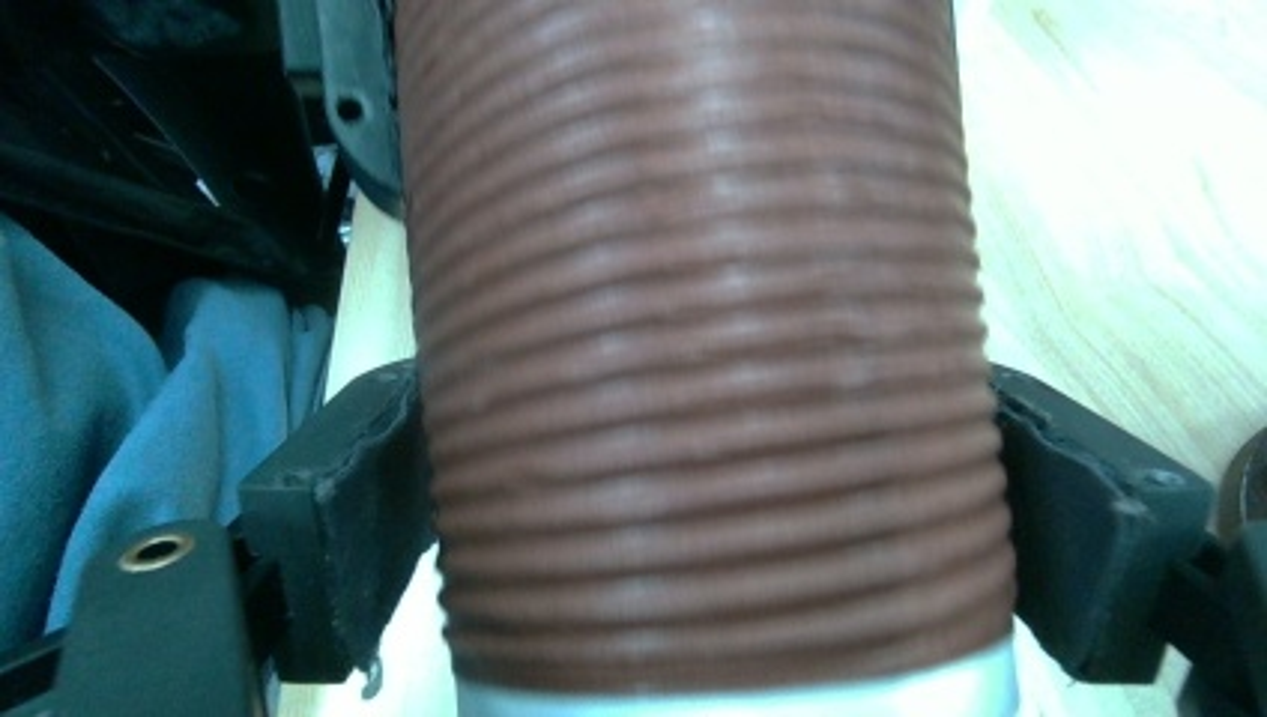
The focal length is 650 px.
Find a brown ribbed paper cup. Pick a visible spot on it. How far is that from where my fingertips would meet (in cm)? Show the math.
Where the fingertips would meet: pixel (683, 395), depth: about 11.2 cm
Brown ribbed paper cup: pixel (724, 515), depth: about 5.2 cm
Ahead = object depth - fingertip depth = 5.2 - 11.2 = -6.0 cm
Right of the fingertips: about -0.1 cm
Down from the fingertips: about 0.6 cm
Distance = sqrt(ahead^2 + right^2 + down^2) = sqrt((-6.0)^2 + (-0.1)^2 + 0.6^2) = 6.0 cm
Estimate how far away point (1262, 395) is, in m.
0.194
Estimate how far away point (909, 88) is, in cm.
6.0
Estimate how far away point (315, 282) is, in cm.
31.1
